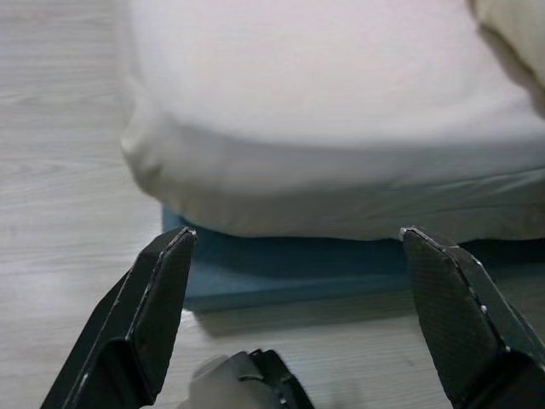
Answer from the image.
sensor-to-spot at [198, 158] distance - 0.201 meters
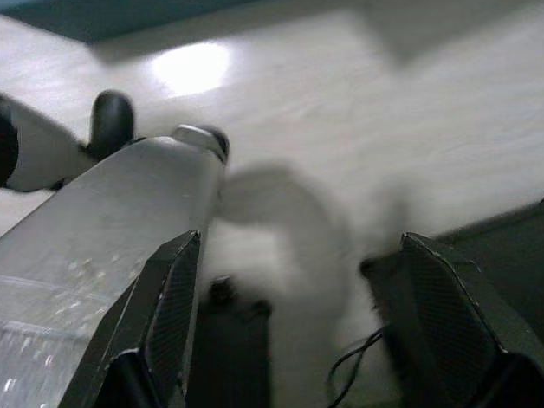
sensor-to-spot at [204, 62] distance - 0.572 meters
